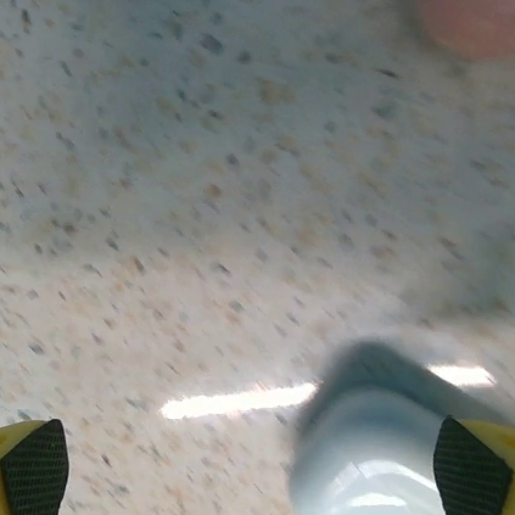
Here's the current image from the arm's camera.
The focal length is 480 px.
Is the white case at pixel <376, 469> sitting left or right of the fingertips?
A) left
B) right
B) right
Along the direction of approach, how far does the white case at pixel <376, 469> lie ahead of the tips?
1.1 cm.
